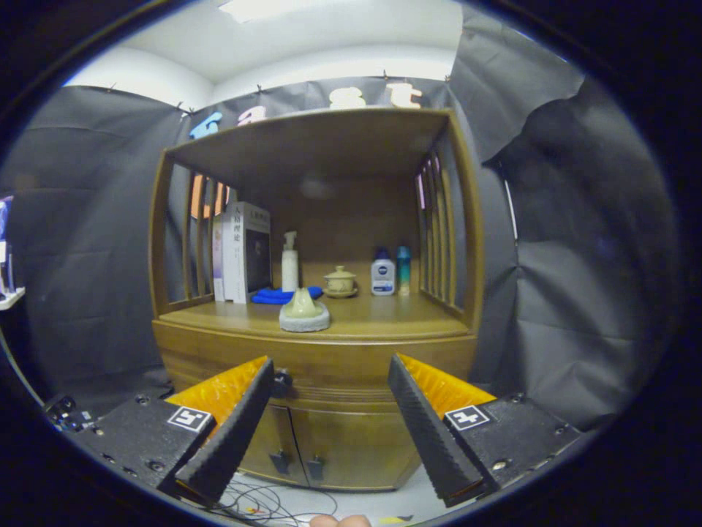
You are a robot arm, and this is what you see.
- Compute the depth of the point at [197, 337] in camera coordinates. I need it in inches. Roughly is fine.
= 12
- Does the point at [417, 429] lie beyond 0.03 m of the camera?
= yes
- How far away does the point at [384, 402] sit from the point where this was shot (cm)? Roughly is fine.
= 28
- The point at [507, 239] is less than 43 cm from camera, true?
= no
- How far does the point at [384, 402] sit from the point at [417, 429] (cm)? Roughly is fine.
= 25
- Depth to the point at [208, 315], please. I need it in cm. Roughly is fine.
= 38
